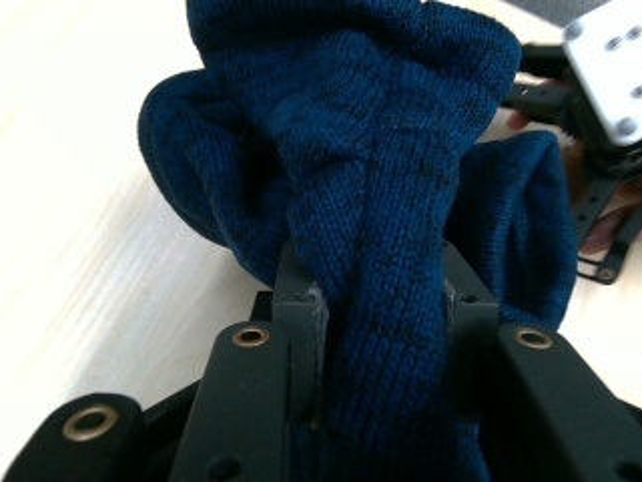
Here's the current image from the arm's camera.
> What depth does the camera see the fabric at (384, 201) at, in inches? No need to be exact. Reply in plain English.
In camera coordinates, the fabric at (384, 201) has a depth of 3 in.
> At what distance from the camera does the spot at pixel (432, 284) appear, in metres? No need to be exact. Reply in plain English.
The estimated depth of the spot at pixel (432, 284) from the camera is 0.08 m.
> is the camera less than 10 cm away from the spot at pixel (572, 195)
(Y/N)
N
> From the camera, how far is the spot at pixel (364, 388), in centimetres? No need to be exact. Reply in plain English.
The camera sees the spot at pixel (364, 388) at a depth of 7 cm.
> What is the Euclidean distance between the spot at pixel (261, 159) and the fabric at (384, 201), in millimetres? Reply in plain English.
The segment joining the spot at pixel (261, 159) and the fabric at (384, 201) has a length of 47 mm.
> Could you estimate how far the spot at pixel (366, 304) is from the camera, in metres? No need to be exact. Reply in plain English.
From where the picture was taken, the spot at pixel (366, 304) is about 0.08 m away.
